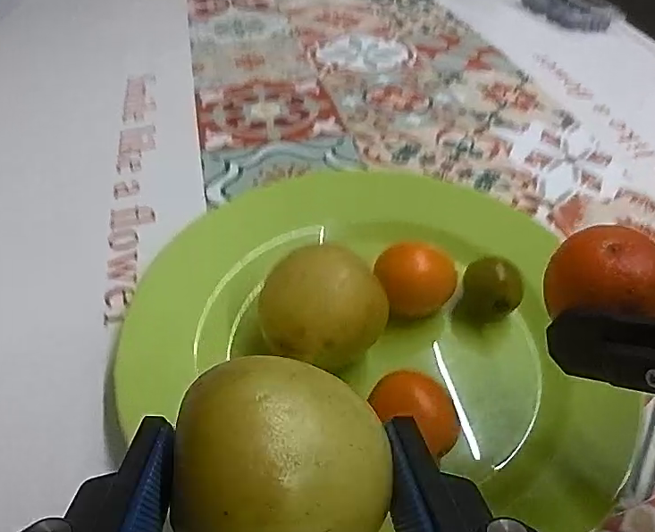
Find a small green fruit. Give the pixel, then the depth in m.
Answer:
(491, 286), 0.231 m

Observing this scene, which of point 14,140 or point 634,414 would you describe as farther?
point 14,140

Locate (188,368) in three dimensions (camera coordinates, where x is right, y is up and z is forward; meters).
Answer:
(-0.055, -0.040, 0.210)

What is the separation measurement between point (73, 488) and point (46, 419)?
36 mm

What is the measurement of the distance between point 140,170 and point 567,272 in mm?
269

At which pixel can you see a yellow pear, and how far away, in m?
[322,302], 0.195 m

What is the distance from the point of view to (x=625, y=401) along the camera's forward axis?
197 mm

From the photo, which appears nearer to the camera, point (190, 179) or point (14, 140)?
point (190, 179)

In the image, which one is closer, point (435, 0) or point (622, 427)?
point (622, 427)

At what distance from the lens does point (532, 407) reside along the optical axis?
211 mm

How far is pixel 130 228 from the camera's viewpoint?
0.947 ft

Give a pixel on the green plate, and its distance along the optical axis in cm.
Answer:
(186,344), 21.7 cm

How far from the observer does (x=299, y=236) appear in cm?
26.8

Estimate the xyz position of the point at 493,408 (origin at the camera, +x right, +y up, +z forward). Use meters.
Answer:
(0.068, -0.057, 0.211)

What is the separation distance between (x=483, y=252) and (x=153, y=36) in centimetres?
41.2

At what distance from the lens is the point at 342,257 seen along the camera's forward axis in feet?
0.676

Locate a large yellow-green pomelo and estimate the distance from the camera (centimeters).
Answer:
(281, 469), 8.7 centimeters

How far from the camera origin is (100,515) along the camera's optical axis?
78mm

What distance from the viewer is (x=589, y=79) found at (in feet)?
1.542

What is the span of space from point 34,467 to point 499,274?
211mm

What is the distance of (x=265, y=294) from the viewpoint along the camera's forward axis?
7.96 inches
